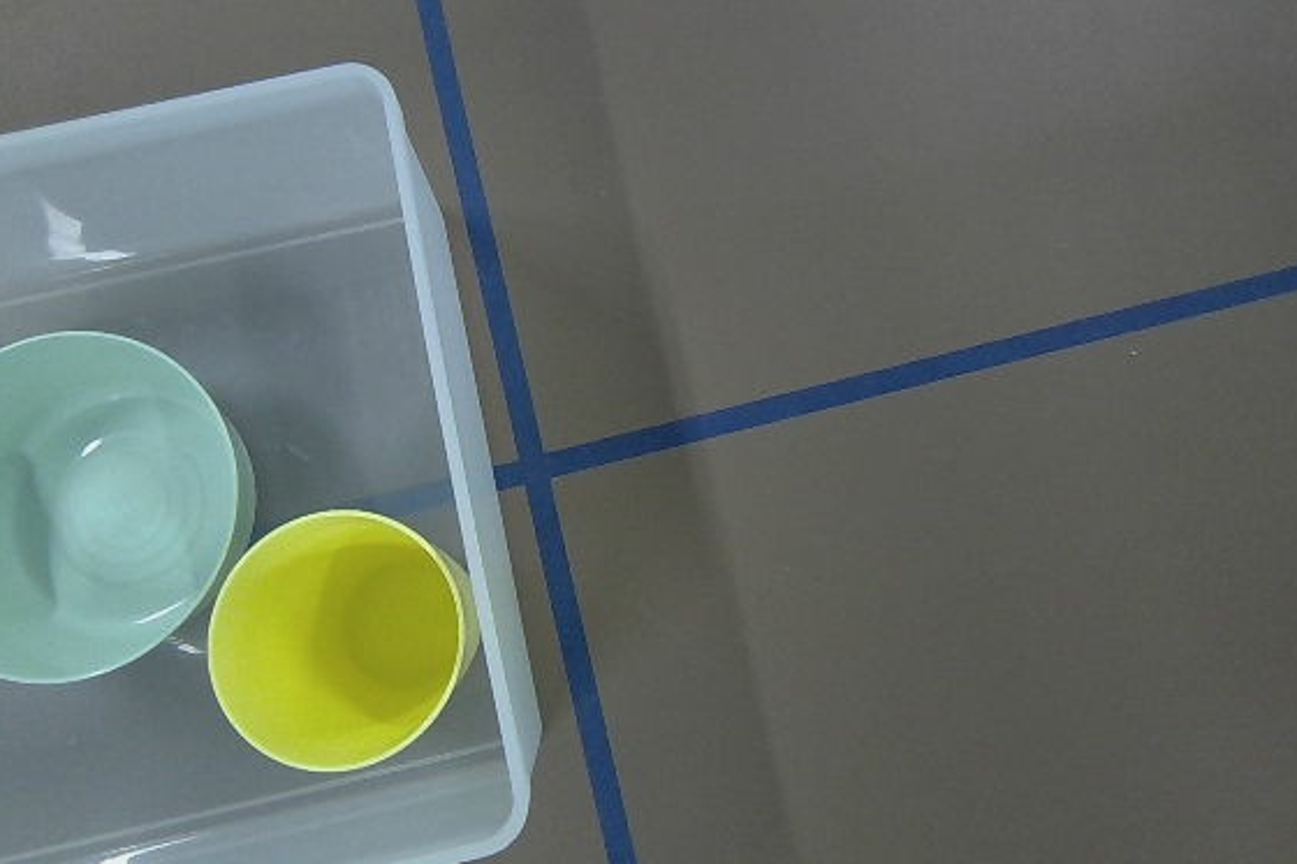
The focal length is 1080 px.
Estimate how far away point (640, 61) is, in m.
0.449
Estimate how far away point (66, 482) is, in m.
0.415
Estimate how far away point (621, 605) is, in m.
0.411
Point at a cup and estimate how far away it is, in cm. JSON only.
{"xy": [336, 638], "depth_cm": 39.8}
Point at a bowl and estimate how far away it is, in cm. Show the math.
Location: (91, 506)
Edge pixels: (114, 337), (114, 668)
Size in pixels = 668 - 337 = 331 px
True size: about 11.8 cm
Depth = focal length * true size / size in pixels = 1080 * 11.8 / 331 = 38.5 cm
